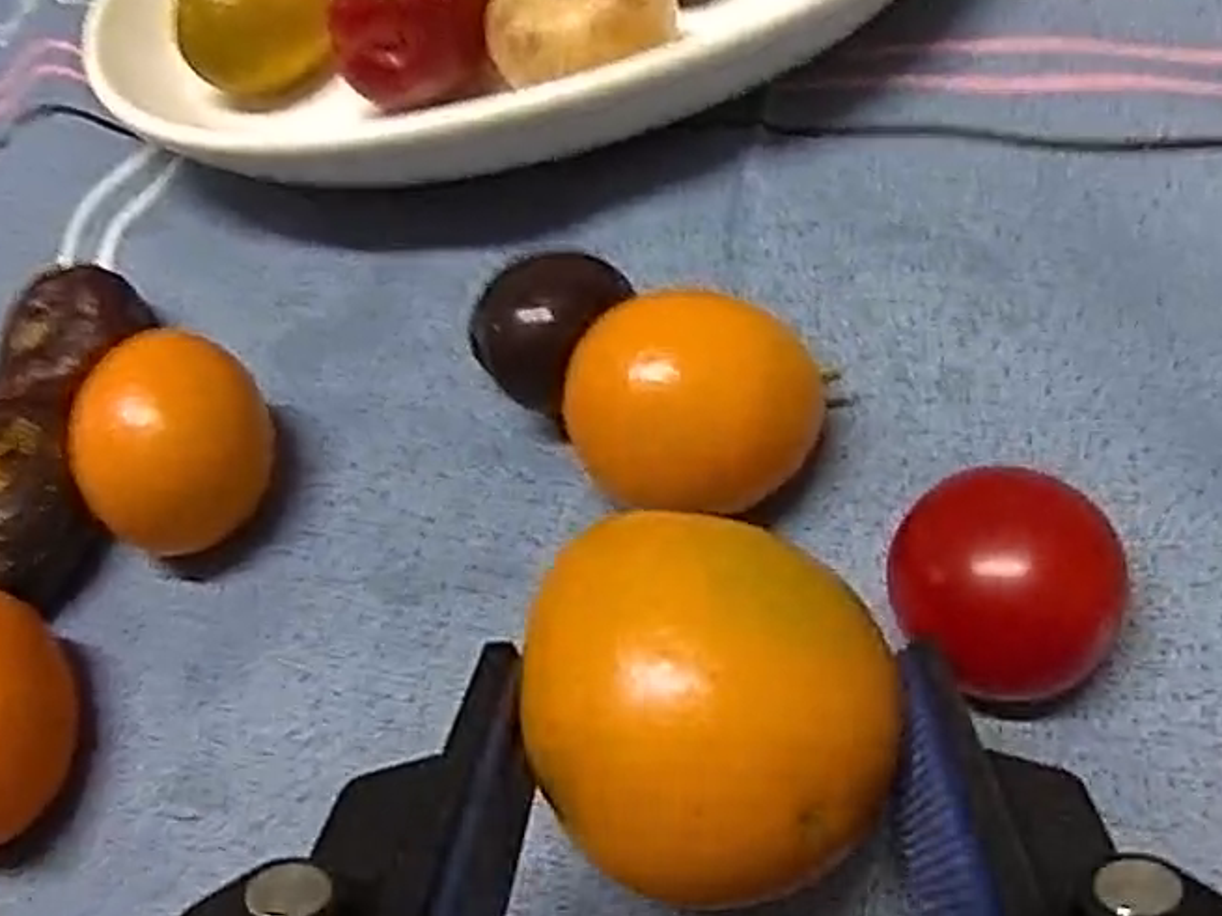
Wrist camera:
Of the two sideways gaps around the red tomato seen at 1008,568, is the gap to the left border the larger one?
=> Yes
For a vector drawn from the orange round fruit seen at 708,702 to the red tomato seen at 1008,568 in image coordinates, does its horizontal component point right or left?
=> Right
